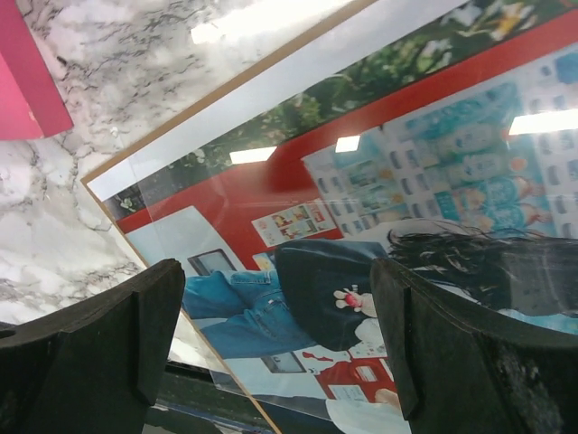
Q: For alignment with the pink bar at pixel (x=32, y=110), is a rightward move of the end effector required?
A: No
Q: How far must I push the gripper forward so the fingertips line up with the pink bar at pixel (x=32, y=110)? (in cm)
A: The axial distance from the jaws to the pink bar at pixel (x=32, y=110) is 7.6 cm.
